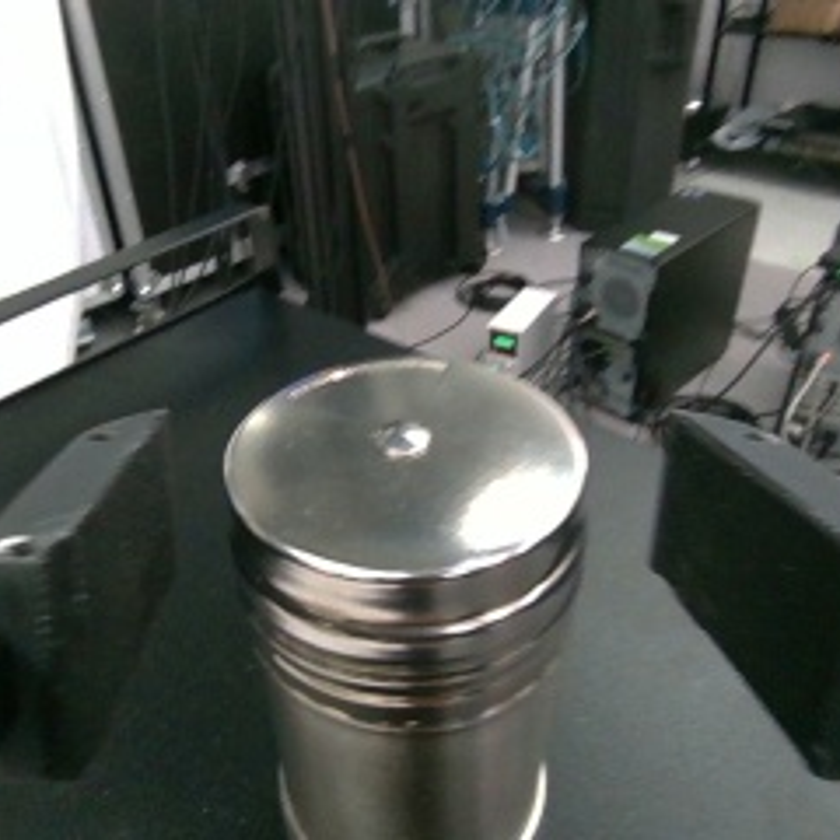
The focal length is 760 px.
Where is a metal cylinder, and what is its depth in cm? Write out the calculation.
Position in the image: (404, 467)
Edges: (246, 598), (572, 598)
Size in pixels = 572 - 246 = 326 px
Actual size ≈ 3.5 cm
Distance from the camera = focal length · actual size / size in pixels = 760 · 3.5 / 326 = 8.2 cm
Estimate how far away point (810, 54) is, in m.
2.57
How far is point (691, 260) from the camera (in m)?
1.43
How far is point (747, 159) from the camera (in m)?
2.57
